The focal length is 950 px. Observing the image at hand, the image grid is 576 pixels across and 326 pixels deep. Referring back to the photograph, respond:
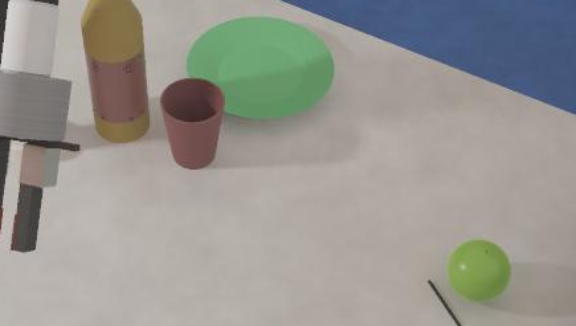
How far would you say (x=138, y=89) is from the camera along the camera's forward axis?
1234 mm

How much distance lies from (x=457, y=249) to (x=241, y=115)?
35.9 cm

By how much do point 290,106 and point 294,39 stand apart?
5.66 inches

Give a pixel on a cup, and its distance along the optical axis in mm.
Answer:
[192, 106], 1265 mm

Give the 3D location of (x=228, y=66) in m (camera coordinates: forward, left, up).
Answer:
(1.396, 0.088, 0.142)

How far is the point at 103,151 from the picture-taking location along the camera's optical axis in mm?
1280

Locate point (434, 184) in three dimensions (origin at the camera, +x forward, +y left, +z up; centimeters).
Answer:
(127.5, -19.7, -2.9)

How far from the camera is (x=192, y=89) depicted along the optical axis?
1246 mm

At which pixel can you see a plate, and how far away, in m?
(262,66), 1.400 m

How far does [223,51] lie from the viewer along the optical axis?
4.637ft

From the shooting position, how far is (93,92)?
123.6 cm

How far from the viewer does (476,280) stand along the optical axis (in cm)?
110.8

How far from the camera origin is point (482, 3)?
2.611m

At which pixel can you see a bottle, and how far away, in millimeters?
(114,52), 1166 millimeters

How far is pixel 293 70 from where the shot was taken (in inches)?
55.05
